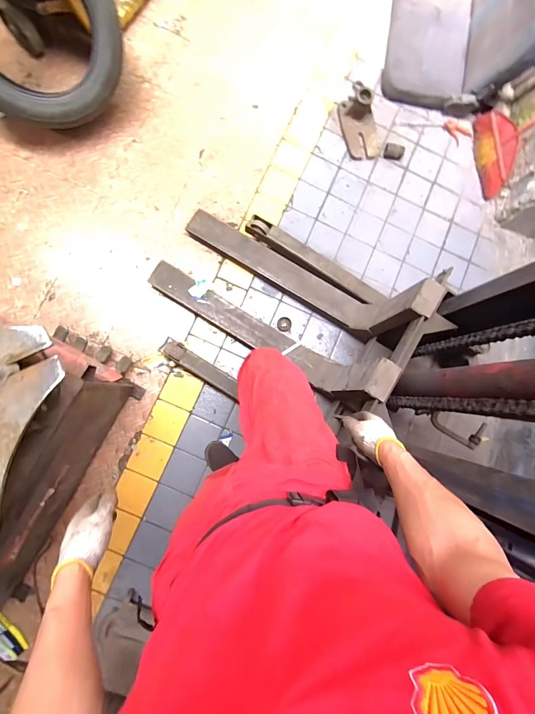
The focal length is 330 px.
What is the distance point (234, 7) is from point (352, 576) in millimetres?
2411

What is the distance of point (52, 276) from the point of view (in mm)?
1444

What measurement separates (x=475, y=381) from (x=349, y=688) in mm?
782

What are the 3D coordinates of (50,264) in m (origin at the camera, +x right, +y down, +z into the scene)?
(-0.950, -0.402, 1.449)

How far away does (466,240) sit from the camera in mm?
1688

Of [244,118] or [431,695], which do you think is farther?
[244,118]

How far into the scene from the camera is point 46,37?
1461 millimetres

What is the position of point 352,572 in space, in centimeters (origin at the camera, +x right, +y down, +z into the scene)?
(7.9, 20.1, 31.0)

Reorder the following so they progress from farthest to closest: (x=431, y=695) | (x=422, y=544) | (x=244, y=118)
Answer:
(x=244, y=118)
(x=422, y=544)
(x=431, y=695)

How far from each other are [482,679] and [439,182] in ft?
6.576

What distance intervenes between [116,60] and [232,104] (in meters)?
0.522

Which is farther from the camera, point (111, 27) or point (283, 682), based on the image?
point (111, 27)

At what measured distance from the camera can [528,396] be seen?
662 mm

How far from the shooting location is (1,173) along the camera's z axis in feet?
4.772

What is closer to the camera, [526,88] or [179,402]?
[179,402]

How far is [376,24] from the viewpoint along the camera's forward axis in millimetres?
1747

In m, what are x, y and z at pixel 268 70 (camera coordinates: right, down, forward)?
(0.007, -1.458, 1.688)

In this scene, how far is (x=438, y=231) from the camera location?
1668 mm

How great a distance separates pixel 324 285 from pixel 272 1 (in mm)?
1530

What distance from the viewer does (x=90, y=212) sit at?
148.7cm

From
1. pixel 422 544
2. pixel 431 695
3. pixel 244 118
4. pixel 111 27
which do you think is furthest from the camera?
pixel 244 118

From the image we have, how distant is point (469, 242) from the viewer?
66.53 inches

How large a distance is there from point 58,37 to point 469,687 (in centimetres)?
231.2
